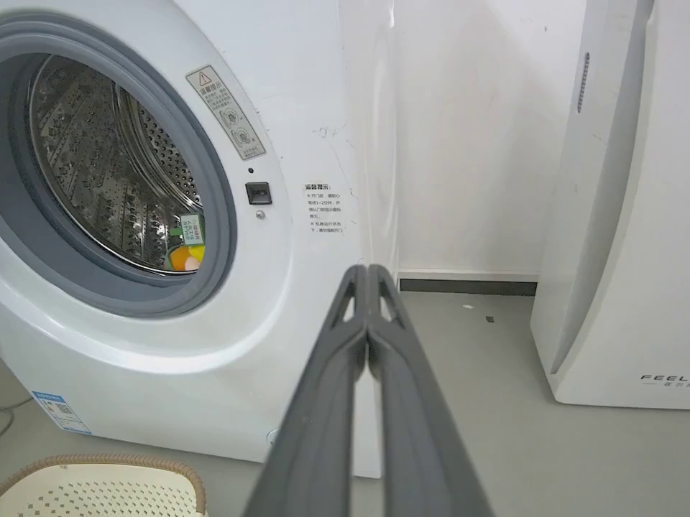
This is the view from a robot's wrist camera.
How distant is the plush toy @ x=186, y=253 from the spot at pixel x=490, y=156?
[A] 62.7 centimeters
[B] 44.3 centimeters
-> [A]
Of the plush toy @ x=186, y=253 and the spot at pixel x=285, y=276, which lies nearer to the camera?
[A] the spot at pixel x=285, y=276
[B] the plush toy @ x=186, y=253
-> [A]
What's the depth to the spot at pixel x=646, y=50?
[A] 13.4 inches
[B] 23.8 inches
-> [A]
